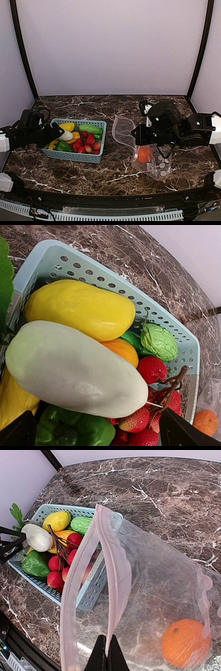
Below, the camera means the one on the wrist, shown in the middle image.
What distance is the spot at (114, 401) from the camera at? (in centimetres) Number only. 10.7
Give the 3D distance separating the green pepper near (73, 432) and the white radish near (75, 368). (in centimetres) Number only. 7.0
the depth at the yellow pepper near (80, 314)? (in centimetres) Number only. 13.8
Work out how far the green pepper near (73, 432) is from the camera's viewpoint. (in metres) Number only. 0.114
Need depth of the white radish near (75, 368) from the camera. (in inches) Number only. 3.4
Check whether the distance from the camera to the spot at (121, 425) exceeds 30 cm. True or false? False.
